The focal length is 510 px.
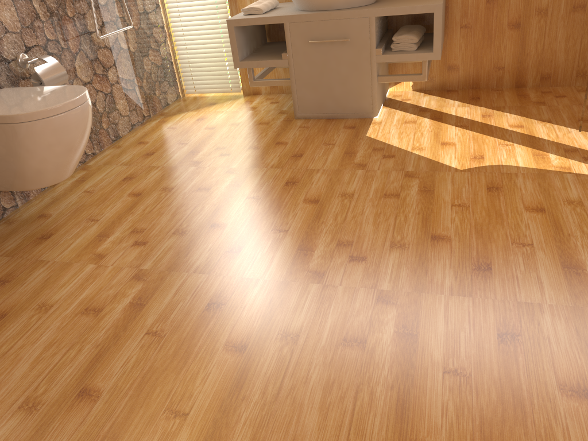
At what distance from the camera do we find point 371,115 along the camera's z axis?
2831mm

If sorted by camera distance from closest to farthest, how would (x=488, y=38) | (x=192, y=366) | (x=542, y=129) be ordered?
1. (x=192, y=366)
2. (x=542, y=129)
3. (x=488, y=38)

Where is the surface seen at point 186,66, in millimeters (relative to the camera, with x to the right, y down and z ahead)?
(-743, -1066, 3535)

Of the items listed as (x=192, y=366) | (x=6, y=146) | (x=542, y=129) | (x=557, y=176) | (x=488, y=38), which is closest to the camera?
(x=192, y=366)

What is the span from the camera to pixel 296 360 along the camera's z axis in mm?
1325

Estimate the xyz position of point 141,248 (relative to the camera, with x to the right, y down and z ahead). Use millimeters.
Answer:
(-568, 106, 1898)

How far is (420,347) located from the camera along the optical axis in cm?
132

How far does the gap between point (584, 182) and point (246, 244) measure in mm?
1316

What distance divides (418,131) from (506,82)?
838 mm

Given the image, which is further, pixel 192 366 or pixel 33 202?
pixel 33 202

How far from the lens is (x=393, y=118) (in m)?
2.80

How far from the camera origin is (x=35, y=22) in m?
2.34

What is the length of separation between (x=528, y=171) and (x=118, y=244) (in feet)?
5.46

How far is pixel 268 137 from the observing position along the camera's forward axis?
109 inches

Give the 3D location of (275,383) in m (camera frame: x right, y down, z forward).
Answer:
(-0.05, 0.41, 1.27)

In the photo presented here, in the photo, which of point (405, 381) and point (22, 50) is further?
point (22, 50)

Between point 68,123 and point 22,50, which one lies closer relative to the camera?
point 68,123

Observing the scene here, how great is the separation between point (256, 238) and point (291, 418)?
0.81 meters

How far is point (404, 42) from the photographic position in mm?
2650

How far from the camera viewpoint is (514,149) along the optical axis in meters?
2.29

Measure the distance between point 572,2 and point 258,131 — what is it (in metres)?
1.82

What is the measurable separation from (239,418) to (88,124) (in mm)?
1356

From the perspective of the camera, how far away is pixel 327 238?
5.96ft
